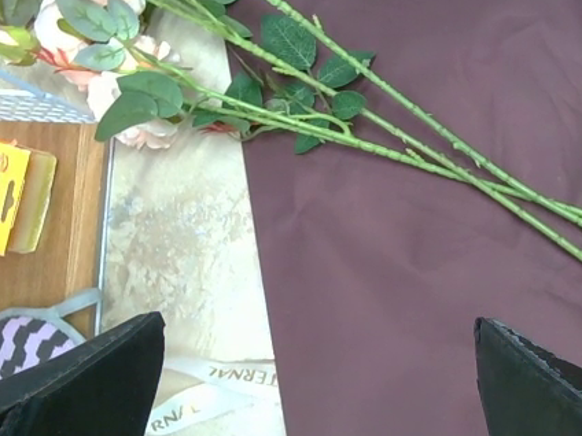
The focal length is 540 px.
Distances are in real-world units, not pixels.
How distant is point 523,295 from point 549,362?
25.8cm

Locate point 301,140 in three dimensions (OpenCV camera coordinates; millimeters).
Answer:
(8, -54, 378)

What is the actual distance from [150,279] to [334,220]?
14.2cm

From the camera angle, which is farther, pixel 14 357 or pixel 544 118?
pixel 14 357

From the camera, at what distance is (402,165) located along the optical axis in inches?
14.26

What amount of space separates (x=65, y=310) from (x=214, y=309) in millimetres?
101

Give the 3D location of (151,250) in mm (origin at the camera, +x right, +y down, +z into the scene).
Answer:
(-100, 24, 401)

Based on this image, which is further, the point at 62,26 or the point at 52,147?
the point at 52,147

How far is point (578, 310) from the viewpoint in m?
0.328

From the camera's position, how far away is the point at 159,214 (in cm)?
40.2

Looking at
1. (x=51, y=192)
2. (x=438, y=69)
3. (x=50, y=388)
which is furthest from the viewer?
(x=51, y=192)

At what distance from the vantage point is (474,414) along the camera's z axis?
1.098 feet

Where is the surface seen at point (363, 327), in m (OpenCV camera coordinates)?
(0.049, 0.074, 0.359)

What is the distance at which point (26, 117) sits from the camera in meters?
0.408

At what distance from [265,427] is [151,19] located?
0.308 meters

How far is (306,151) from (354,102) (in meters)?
0.051

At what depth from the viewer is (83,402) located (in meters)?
0.104

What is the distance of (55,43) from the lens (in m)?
0.357

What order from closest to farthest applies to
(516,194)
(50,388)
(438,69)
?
1. (50,388)
2. (516,194)
3. (438,69)

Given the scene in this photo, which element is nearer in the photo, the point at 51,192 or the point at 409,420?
the point at 409,420

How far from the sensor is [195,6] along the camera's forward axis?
1.205ft

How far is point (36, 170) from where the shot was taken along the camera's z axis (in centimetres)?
38.3

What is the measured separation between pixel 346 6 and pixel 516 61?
0.124m
